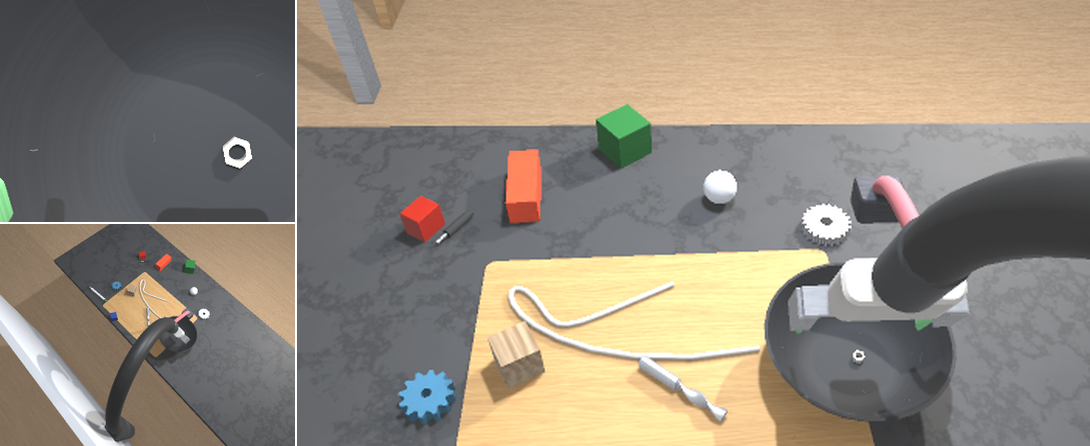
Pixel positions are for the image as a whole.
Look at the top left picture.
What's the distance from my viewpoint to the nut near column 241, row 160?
Roughly 15.5 cm.
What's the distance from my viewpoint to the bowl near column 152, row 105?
Roughly 16.2 cm.
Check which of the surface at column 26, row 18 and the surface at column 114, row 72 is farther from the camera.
The surface at column 114, row 72.
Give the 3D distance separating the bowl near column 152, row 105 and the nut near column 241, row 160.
Roughly 3.8 cm.
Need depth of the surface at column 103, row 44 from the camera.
Roughly 15.3 cm.
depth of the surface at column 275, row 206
Roughly 15.8 cm.
